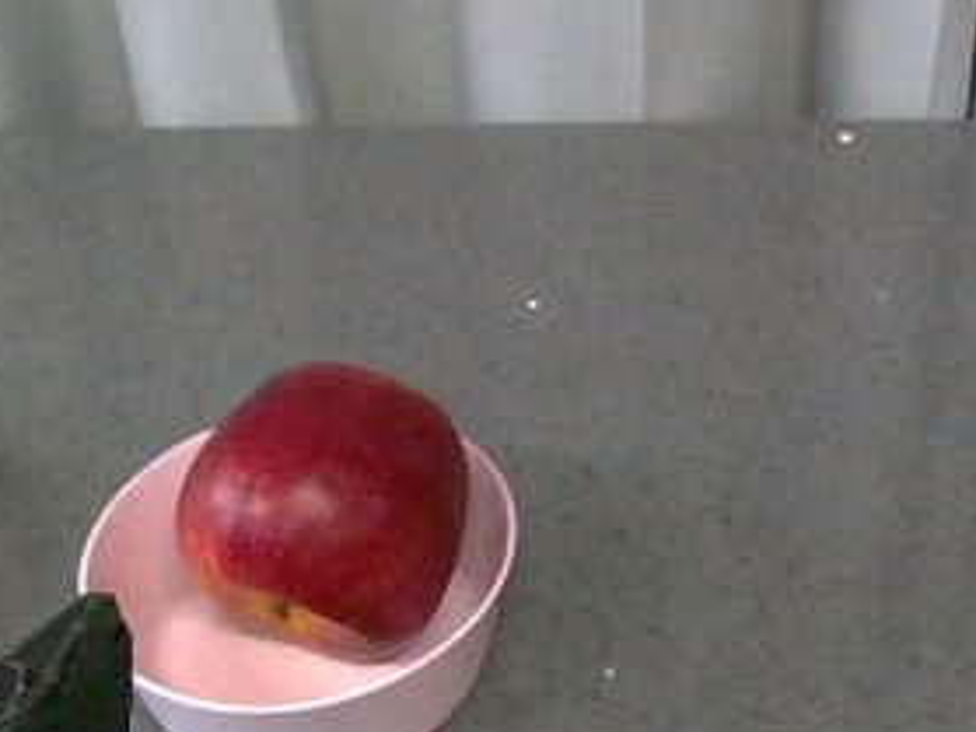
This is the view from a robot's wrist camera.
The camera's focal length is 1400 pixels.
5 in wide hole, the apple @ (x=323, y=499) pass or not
Yes
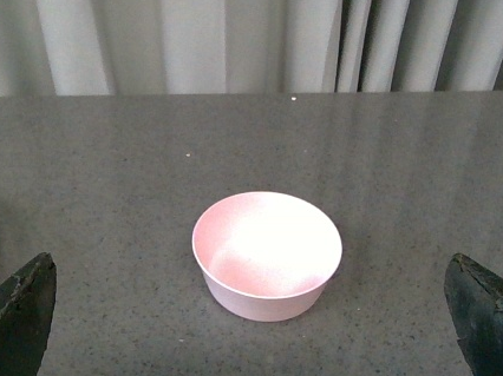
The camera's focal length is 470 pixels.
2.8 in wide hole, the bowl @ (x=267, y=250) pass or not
No
